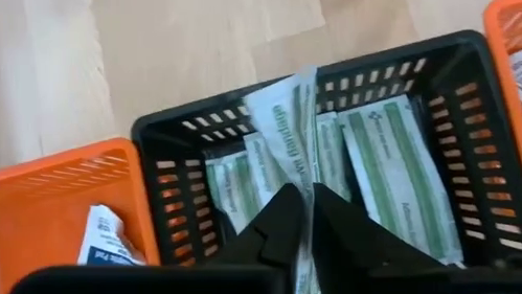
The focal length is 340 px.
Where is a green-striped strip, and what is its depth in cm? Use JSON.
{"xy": [407, 145], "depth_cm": 17.2}
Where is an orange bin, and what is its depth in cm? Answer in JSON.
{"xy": [12, 212], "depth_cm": 20.5}
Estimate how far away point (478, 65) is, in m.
0.134
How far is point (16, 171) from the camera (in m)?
0.148
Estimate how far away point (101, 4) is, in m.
0.213
